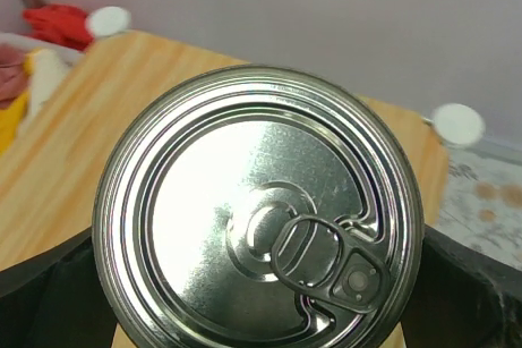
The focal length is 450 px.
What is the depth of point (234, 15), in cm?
68.4
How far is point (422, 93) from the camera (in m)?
0.667
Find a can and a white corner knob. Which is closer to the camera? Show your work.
Can: at (259, 222), depth ≈ 11.7 cm
White corner knob: at (458, 124), depth ≈ 32.1 cm
Depths: 11.7 < 32.1
Answer: can
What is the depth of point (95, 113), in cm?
34.3
